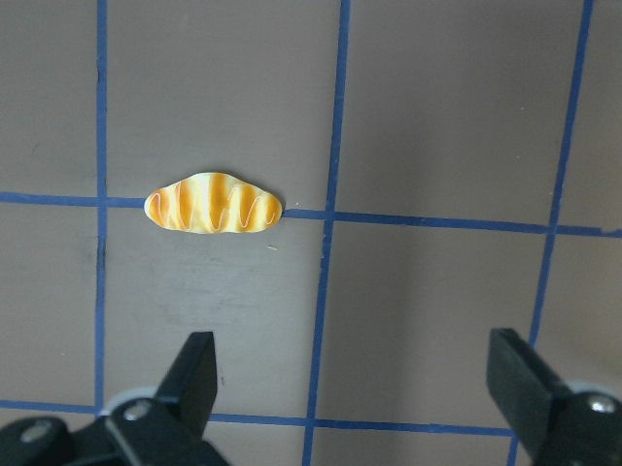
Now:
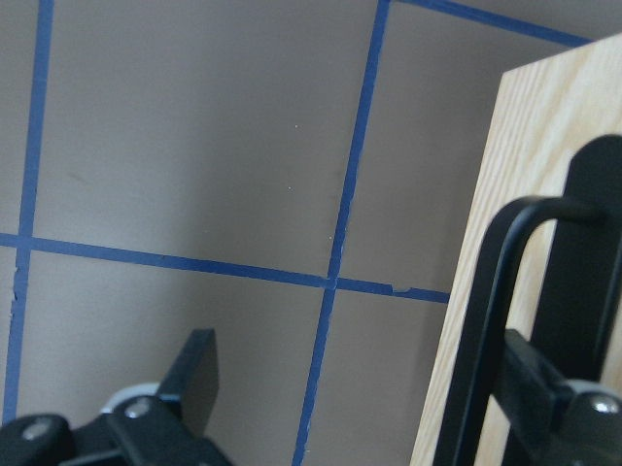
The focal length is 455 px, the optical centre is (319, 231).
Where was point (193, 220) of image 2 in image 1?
[446, 188]
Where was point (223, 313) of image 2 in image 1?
[468, 257]
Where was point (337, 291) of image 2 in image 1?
[557, 236]
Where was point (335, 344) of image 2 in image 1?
[556, 278]
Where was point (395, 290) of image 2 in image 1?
[603, 232]
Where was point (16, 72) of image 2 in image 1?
[322, 92]
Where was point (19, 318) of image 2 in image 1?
[325, 269]
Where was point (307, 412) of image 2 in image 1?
[534, 333]
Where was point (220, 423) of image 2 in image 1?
[467, 343]
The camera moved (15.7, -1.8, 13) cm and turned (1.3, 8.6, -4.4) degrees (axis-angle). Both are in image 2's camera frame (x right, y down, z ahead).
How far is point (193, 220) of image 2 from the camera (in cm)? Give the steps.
Same point in image 1: (446, 188)
Lens distortion: small
Without the rotation = (446, 188) rotated by (-1.3, -8.6, 4.4) degrees = (377, 207)
Disparity in x = 377 − 193 = 184 px
Pixels from centre = 377 − 319 = 58 px
Depth = (focal length × move right − pixels from centre × move ahead) ÷ disparity = (455 × 15.7 − 58 × 13) ÷ 184 = (7143.5 − 754) ÷ 184 = 6389.5 ÷ 184 = 34.7 cm
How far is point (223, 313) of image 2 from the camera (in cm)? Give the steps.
Same point in image 1: (468, 257)
Lens distortion: small
Without the rotation = (468, 257) rotated by (-1.3, -8.6, 4.4) degrees = (393, 275)
Disparity in x = 393 − 223 = 170 px
Pixels from centre = 393 − 319 = 74 px
Depth = (focal length × move right − pixels from centre × move ahead) ÷ disparity = (455 × 15.7 − 74 × 13) ÷ 170 = (7143.5 − 962) ÷ 170 = 6181.5 ÷ 170 = 36.4 cm
